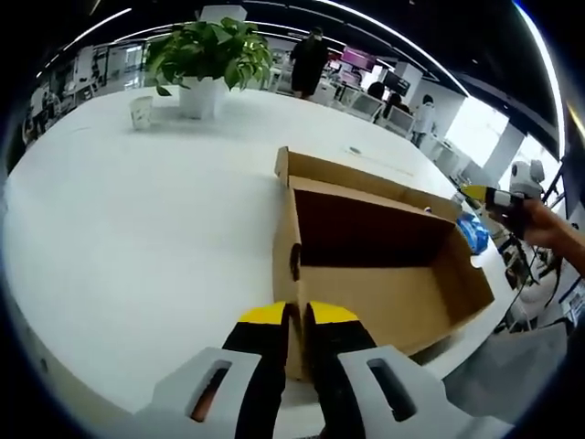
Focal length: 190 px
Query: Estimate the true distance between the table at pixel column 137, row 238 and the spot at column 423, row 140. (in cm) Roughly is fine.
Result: 406 cm
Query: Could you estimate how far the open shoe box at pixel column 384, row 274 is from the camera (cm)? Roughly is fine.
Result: 23 cm
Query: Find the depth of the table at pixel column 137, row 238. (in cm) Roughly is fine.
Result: 17 cm
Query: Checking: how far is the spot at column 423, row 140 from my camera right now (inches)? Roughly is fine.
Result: 115 in
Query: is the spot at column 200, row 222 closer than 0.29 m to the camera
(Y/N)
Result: Y
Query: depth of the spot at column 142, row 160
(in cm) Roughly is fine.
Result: 26 cm
